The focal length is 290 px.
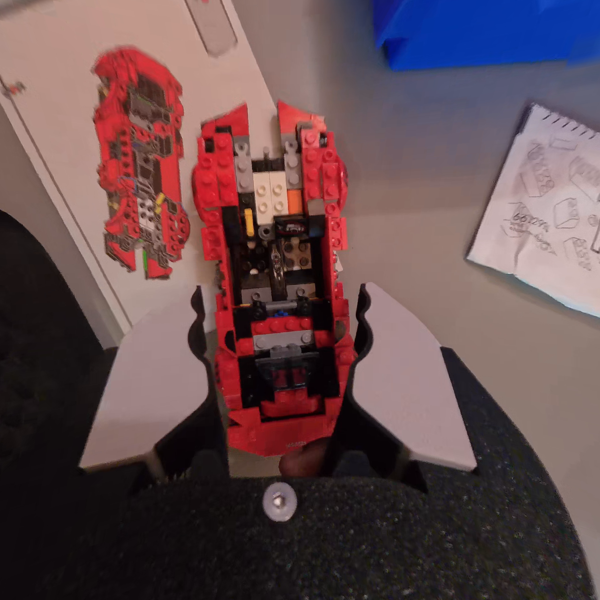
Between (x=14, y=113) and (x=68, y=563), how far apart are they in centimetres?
19.7

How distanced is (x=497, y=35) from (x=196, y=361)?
0.196m

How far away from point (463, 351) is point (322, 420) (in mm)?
102

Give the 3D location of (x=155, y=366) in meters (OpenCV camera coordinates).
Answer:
(-0.041, 0.019, 0.079)

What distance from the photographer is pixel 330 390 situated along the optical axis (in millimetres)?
146

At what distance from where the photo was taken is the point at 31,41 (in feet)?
0.445

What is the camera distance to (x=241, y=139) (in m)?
0.143

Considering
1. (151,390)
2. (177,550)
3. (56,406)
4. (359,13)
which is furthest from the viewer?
(359,13)

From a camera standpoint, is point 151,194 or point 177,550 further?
point 151,194

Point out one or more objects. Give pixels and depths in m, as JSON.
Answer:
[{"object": "half-built red lego car", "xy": [276, 201], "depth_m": 0.144}, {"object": "open instruction booklet", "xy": [54, 53], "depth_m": 0.138}, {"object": "tabletop", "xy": [406, 146], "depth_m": 0.168}, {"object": "white paper bag", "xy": [554, 220], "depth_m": 0.178}]

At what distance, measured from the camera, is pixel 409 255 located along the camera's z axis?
0.173 m

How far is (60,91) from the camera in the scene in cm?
14.0

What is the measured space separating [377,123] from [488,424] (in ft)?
0.522

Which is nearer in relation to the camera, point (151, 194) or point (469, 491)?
point (469, 491)

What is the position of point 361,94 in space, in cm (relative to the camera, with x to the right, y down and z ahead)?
(3.3, -11.3, 16.2)

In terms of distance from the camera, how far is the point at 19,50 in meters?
0.135

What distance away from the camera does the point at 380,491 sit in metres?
0.051

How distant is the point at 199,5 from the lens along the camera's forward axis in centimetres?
14.5
